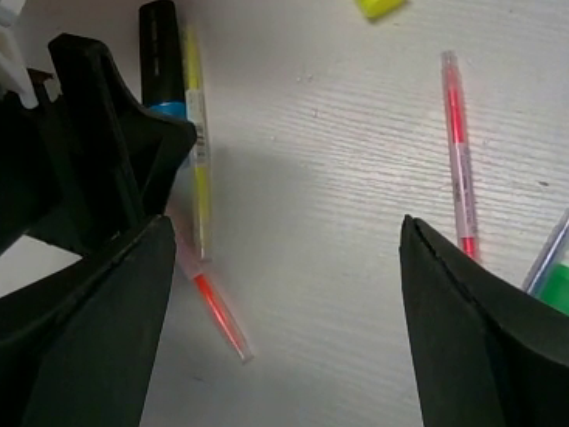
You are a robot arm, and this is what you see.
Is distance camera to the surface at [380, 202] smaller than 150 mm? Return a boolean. false
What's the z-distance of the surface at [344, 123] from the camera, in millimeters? 334 mm or so.
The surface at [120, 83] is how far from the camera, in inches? It's roughly 9.7 in from the lens.
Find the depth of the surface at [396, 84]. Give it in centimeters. Roughly 32.8 cm from the viewpoint.
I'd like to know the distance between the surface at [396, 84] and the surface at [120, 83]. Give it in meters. Close to 0.153 m.
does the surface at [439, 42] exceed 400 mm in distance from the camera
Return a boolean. false
